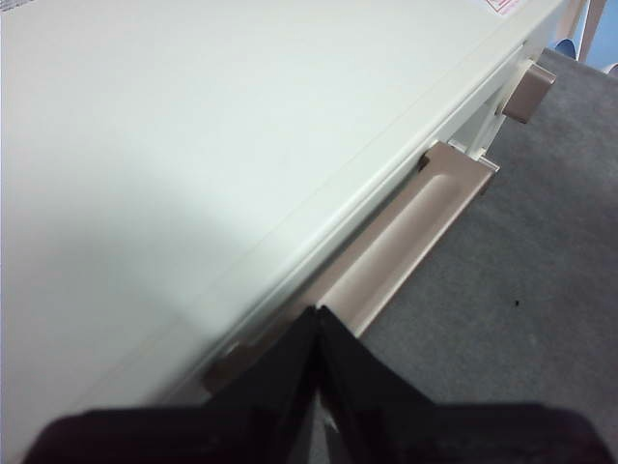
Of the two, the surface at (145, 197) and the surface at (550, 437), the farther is the surface at (145, 197).
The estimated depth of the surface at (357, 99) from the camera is 0.168 metres.
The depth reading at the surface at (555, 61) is 0.531 metres.
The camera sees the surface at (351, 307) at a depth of 0.138 metres.
